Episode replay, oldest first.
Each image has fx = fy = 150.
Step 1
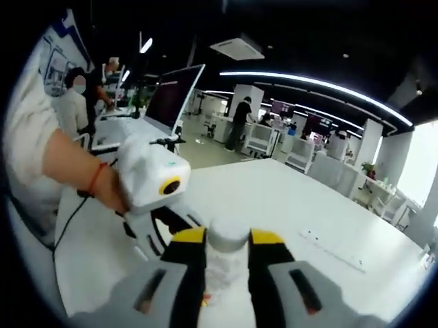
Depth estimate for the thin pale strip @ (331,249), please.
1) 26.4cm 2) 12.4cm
1
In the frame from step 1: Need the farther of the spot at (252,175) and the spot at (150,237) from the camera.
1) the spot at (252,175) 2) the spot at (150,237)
1
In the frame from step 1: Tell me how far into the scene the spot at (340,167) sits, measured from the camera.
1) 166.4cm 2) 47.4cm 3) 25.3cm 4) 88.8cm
4
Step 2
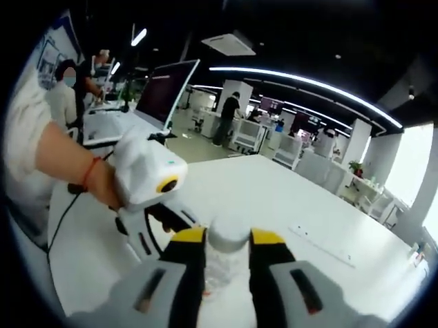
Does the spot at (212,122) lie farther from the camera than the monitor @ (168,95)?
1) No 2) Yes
2
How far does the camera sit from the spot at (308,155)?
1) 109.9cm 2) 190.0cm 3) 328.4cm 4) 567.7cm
1
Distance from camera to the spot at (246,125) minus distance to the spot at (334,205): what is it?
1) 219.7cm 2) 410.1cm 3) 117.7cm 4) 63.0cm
1
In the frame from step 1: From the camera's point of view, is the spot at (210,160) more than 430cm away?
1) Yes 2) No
2
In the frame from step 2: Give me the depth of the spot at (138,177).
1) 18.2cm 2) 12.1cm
2
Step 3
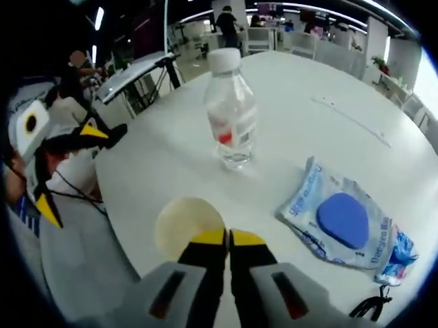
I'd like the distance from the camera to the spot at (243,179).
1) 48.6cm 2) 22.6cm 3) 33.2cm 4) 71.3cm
2
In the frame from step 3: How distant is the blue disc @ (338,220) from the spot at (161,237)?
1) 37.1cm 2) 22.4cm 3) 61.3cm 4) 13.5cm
2
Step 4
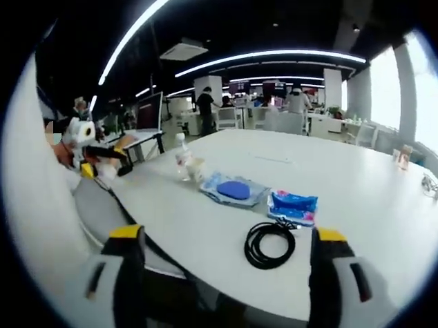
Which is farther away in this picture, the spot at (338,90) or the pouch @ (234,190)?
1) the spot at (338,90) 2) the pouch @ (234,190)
1
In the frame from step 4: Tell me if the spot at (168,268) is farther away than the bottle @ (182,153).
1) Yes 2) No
2
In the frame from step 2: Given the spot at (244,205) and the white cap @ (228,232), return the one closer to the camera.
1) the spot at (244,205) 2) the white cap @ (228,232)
2
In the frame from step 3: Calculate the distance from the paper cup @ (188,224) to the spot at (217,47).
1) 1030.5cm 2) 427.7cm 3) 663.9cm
2
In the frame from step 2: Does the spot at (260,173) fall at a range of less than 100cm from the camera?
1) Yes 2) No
1
